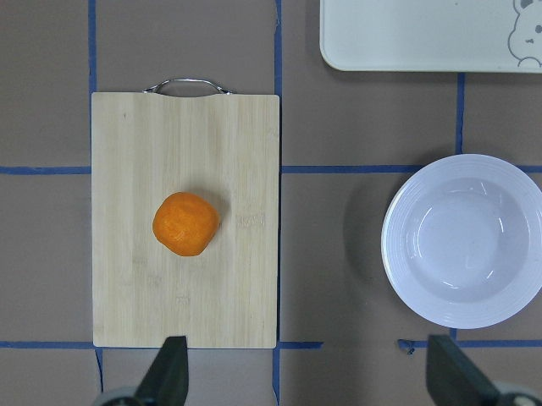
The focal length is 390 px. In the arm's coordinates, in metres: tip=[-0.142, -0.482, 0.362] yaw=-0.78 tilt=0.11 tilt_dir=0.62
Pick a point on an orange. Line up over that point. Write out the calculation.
Orange: pixel (187, 222)
Going straight down, the gripper lands at: (280, 245)
Gap right in the picture ≈ -0.106 m
Gap up in the picture ≈ 0.037 m
Picture right, in the arm's axes = (cos(yaw), sin(yaw)) = (cos(-0.78), sin(-0.78)) = (0.711, -0.703)
Picture up, in the arm's axes = (-sin(yaw), cos(yaw)) = (0.703, 0.711)
Move = gap right * picture right + gap up * picture up = -0.106 * (0.711, -0.703) + 0.037 * (0.703, 0.711) = (-0.049, 0.101) m
Goal = tip + move = (-0.142, -0.482) + (-0.049, 0.101) = (-0.191, -0.381) m
Length of the move = sqrt((-0.049)^2 + 0.101^2) = 0.112 m
Lined up before moving (within 0.02 m)? 0.112 >= 0.02, so no
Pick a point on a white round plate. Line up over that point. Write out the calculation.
White round plate: pixel (461, 230)
Going straight down, the gripper lands at: (280, 245)
Gap right in the picture ≈ 0.244 m
Gap up in the picture ≈ 0.015 m
Picture right, in the arm's axes = (cos(yaw), sin(yaw)) = (cos(-0.78), sin(-0.78)) = (0.711, -0.703)
Picture up, in the arm's axes = (-sin(yaw), cos(yaw)) = (0.703, 0.711)
Move = gap right * picture right + gap up * picture up = 0.244 * (0.711, -0.703) + 0.015 * (0.703, 0.711) = (0.184, -0.161) m
Goal = tip + move = (-0.142, -0.482) + (0.184, -0.161) = (0.042, -0.643) m
Length of the move = sqrt(0.184^2 + (-0.161)^2) = 0.244 m
Lined up before moving (within 0.02 m)? 0.244 >= 0.02, so no
